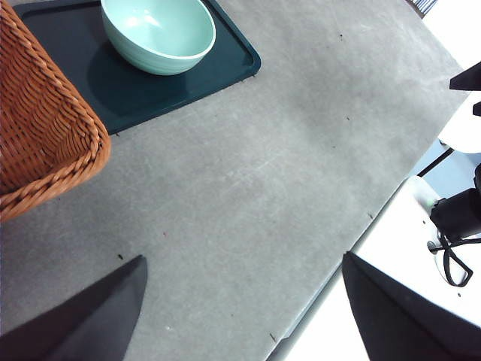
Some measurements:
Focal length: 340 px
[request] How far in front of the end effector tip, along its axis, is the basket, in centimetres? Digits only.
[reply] 17.5
